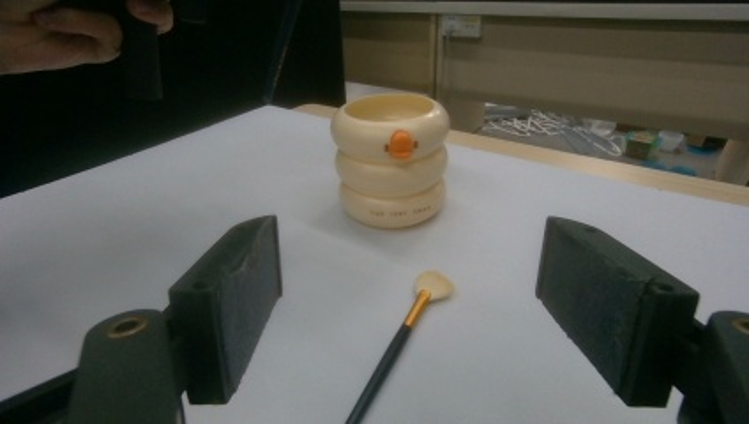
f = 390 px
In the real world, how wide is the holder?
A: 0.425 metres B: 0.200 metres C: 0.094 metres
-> C: 0.094 metres
